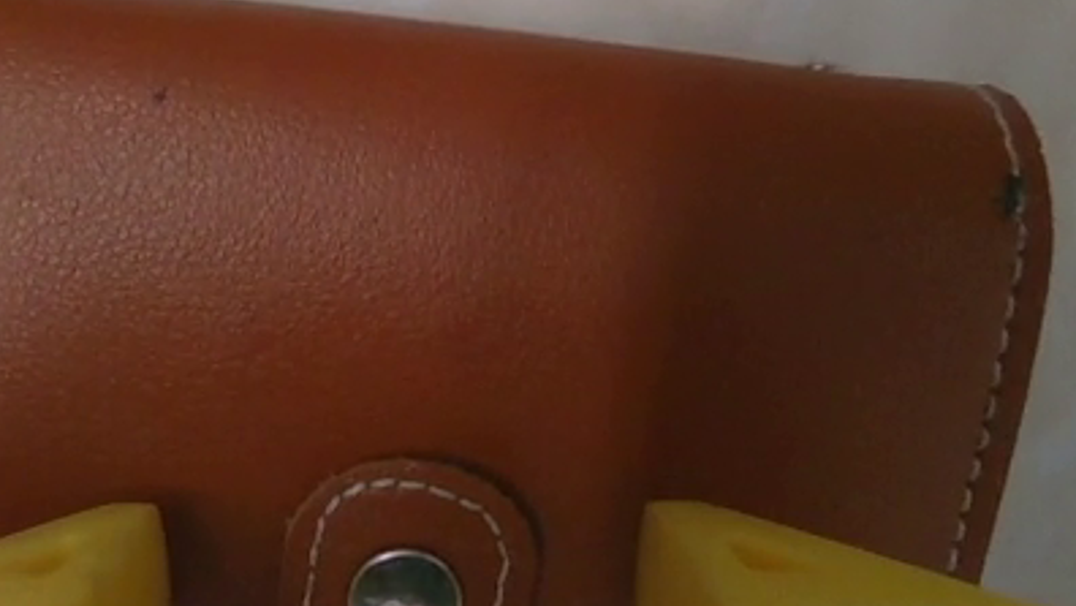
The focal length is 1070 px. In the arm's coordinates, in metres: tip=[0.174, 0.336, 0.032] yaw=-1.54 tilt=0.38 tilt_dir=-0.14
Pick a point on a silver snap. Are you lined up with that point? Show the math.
Silver snap: pixel (403, 599)
Where the gripper would land: (404, 556)
Gap right in the picture: about -0.001 m
Gap up in the picture: about -0.002 m
Picture right, in the arm's axes = (cos(yaw), sin(yaw)) = (cos(-1.54), sin(-1.54)) = (0.031, -1.000)
Picture up, in the arm's axes = (-sin(yaw), cos(yaw)) = (1.000, 0.031)
Move = gap right * picture right + gap up * picture up = -0.001 * (0.031, -1.000) + (-0.002) * (1.000, 0.031) = (-0.002, 0.001) m
Target = tip + move = (0.174, 0.336) + (-0.002, 0.001) = (0.172, 0.337) m
Distance to move = sqrt((-0.002)^2 + 0.001^2) = 0.002 m
Lined up (within 0.02 m)? 0.002 < 0.02, so yes
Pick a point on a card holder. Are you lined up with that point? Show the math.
Card holder: pixel (425, 278)
Where the gripper would land: (404, 556)
Gap right in the picture: about 0.002 m
Gap up in the picture: about 0.026 m
Picture right, in the arm's axes = (cos(yaw), sin(yaw)) = (cos(-1.54), sin(-1.54)) = (0.031, -1.000)
Picture up, in the arm's axes = (-sin(yaw), cos(yaw)) = (1.000, 0.031)
Move = gap right * picture right + gap up * picture up = 0.002 * (0.031, -1.000) + 0.026 * (1.000, 0.031) = (0.026, -0.001) m
Target = tip + move = (0.174, 0.336) + (0.026, -0.001) = (0.200, 0.335) m
Distance to move = sqrt(0.026^2 + (-0.001)^2) = 0.026 m
Lined up (within 0.02 m)? 0.026 >= 0.02, so no
